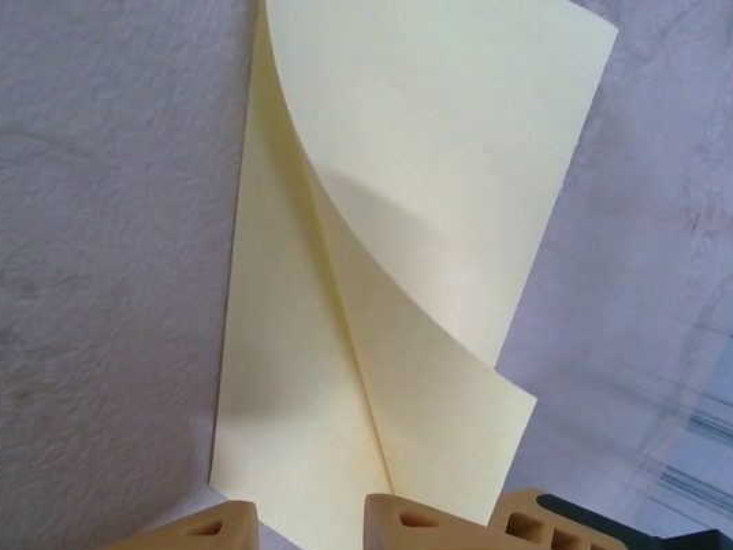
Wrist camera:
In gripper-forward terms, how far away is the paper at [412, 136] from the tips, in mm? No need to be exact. about 40 millimetres
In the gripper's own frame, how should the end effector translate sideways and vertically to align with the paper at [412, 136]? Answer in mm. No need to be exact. right 20 millimetres; up 60 millimetres
